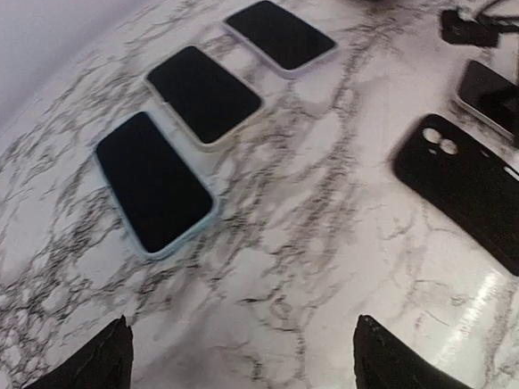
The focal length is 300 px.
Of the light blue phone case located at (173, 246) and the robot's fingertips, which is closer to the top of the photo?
The light blue phone case located at (173, 246).
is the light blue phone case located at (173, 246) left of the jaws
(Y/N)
Y.
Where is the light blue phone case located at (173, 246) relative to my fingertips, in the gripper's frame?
Left by 52 mm, then down by 52 mm, then forward by 120 mm.
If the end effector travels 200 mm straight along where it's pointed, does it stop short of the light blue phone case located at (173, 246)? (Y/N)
N.
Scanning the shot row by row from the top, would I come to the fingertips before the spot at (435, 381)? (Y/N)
Y.
